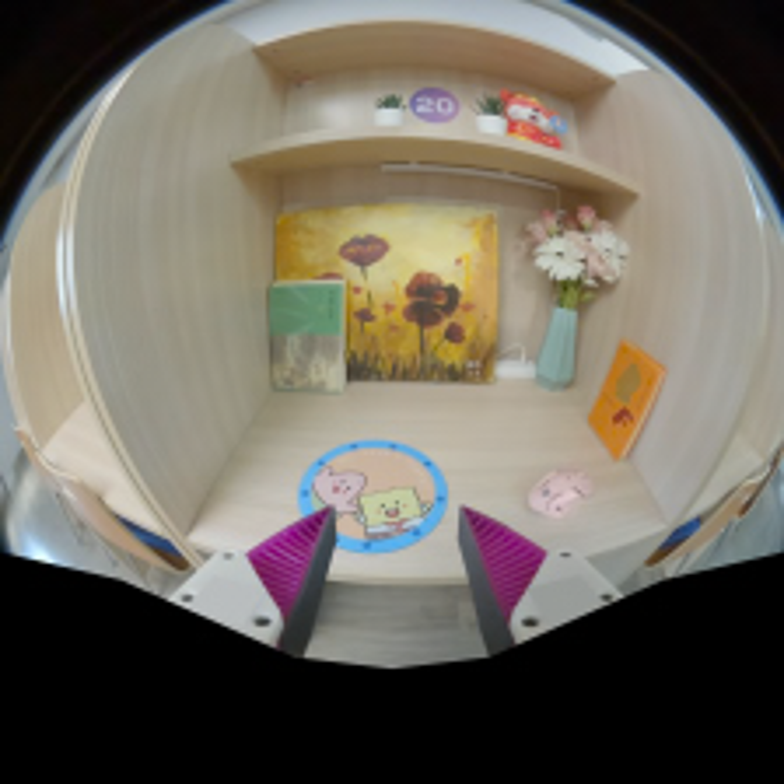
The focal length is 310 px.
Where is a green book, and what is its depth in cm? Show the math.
Pixel: (306, 337)
Endpoints: (308, 281), (308, 390)
Apparent size = 390 - 281 = 109 px
Actual size ≈ 23.6 cm
Distance = focal length · actual size / apparent size = 310 · 23.6 / 109 = 67.1 cm
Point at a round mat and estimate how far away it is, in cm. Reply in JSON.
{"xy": [376, 491], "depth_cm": 42.3}
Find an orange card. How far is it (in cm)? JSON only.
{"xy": [628, 397], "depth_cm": 42.5}
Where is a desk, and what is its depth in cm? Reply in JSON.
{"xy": [491, 470], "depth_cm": 45.7}
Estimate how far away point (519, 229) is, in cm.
60.5
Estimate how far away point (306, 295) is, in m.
0.605
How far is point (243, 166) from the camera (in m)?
0.391
